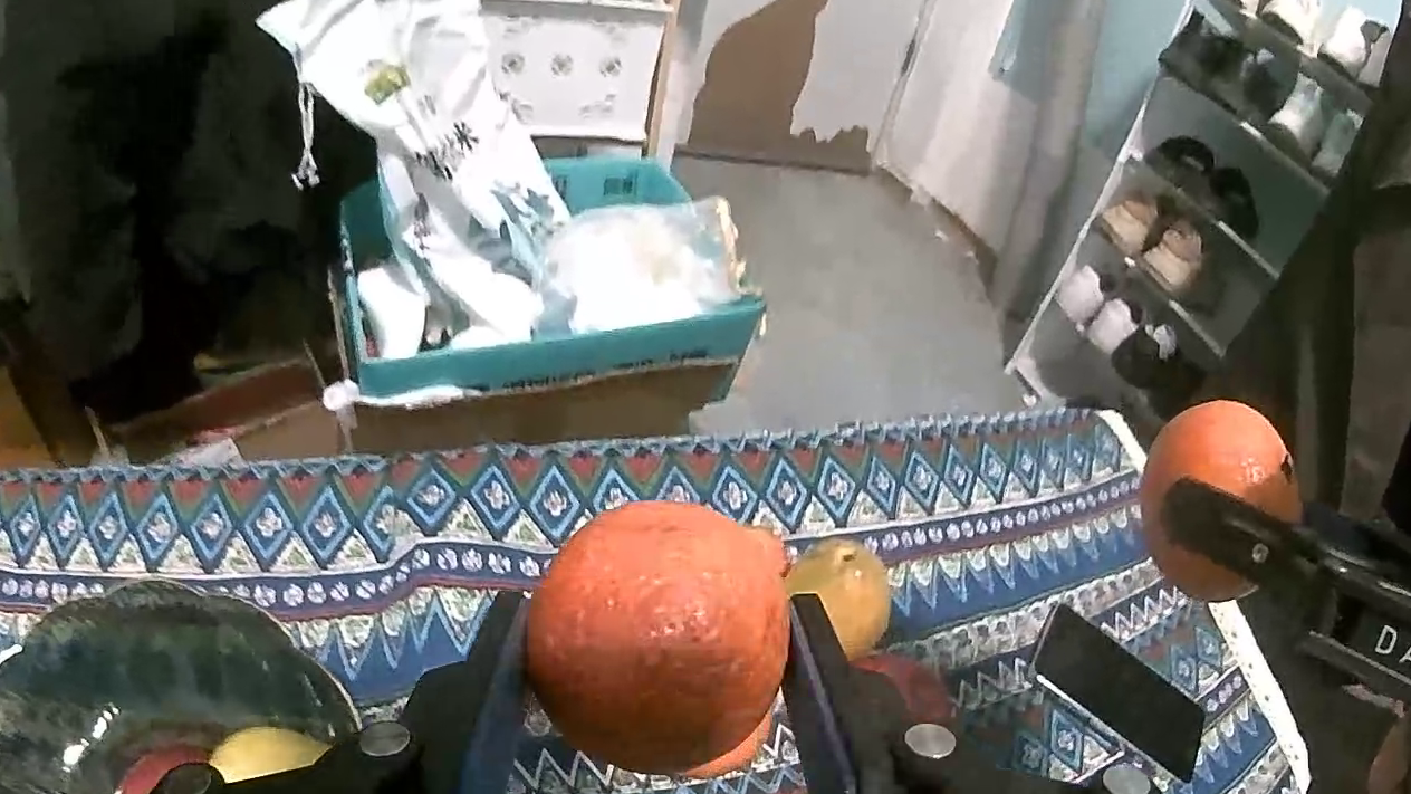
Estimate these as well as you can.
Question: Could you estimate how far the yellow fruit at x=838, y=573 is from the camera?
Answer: 30.9 centimetres

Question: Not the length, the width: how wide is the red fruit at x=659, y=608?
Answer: 4.0 centimetres

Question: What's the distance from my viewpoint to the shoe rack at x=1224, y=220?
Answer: 76.6 centimetres

